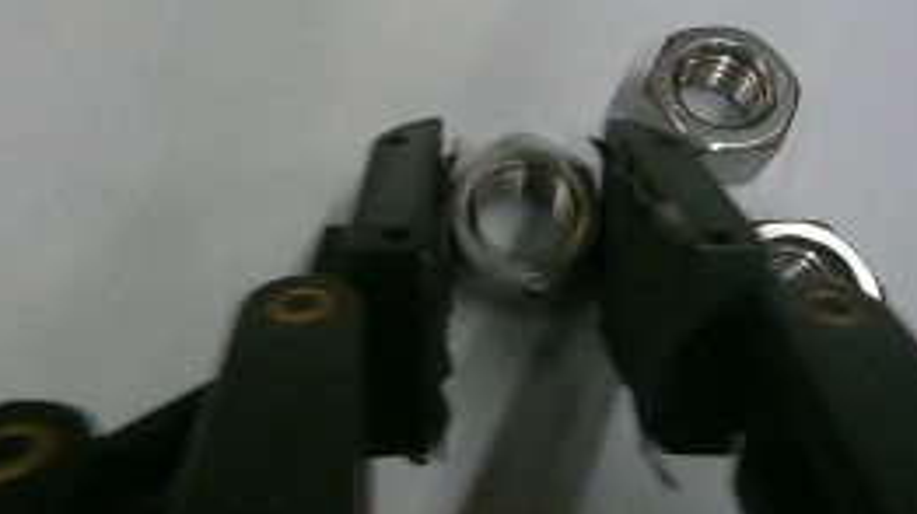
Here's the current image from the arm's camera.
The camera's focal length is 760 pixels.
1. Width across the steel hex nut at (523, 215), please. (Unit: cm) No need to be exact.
2 centimeters
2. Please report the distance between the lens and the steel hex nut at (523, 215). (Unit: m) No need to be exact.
0.10 meters
